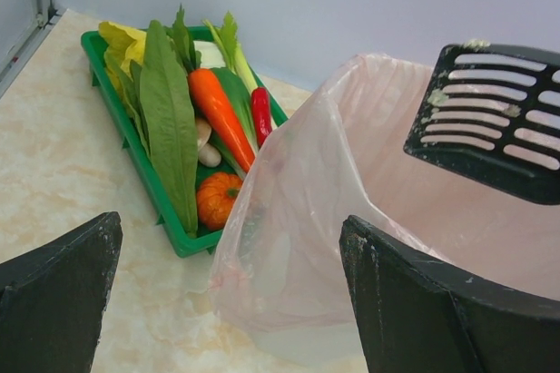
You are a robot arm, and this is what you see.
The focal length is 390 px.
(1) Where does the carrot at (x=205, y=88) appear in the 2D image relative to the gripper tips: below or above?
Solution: The carrot at (x=205, y=88) appears above the gripper tips in the 2D image.
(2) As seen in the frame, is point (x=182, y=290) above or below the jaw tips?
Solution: In the frame, point (x=182, y=290) is below the jaw tips.
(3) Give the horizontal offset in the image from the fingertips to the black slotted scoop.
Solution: Probably 19.5 centimetres right.
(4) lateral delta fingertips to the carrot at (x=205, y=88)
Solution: Roughly 2.9 centimetres left.
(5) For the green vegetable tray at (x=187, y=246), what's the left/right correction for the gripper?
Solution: From here, 4.3 centimetres left.
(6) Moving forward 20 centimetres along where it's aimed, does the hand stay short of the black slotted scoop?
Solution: No.
